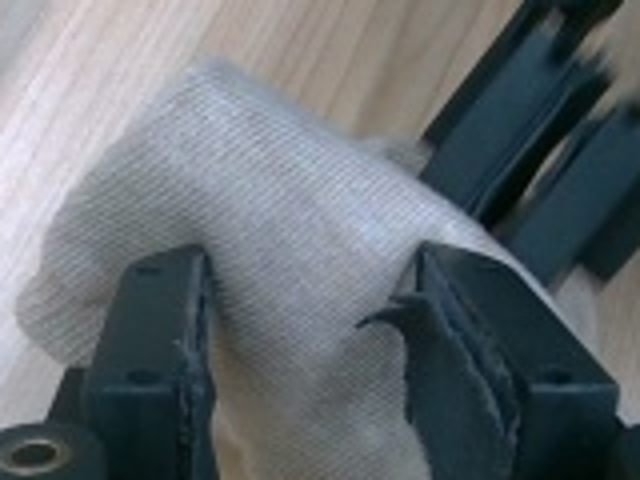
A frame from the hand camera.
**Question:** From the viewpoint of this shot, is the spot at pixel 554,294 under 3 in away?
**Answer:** no

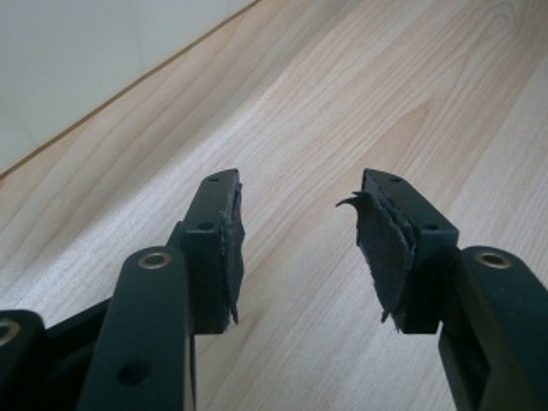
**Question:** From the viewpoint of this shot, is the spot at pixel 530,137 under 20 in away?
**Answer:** yes

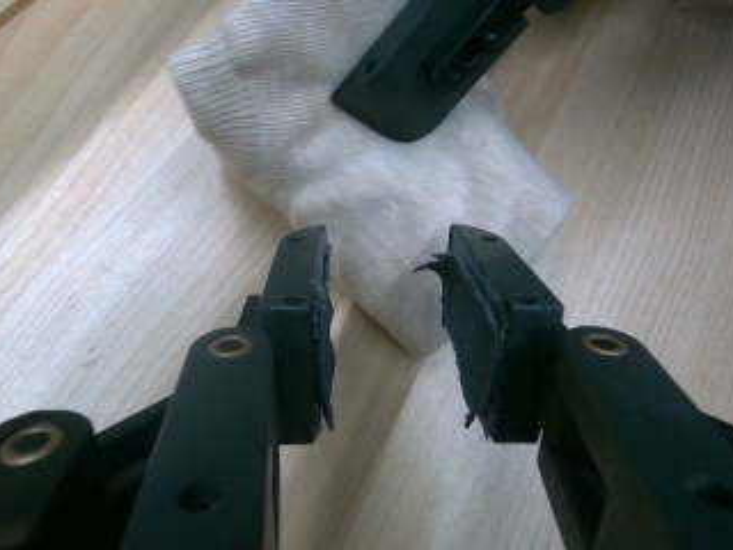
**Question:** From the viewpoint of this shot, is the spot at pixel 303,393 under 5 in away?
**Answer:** yes

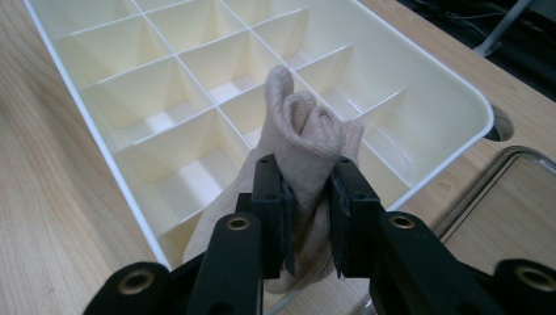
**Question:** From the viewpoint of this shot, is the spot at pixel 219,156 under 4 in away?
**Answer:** no

